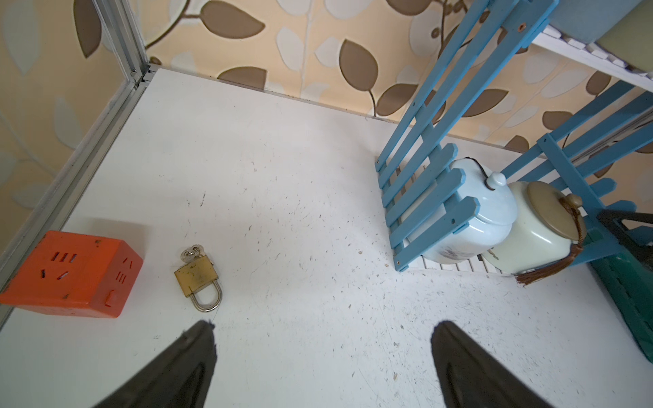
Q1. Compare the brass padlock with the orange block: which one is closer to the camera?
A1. The orange block is closest.

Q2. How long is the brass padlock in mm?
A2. About 77 millimetres, I think.

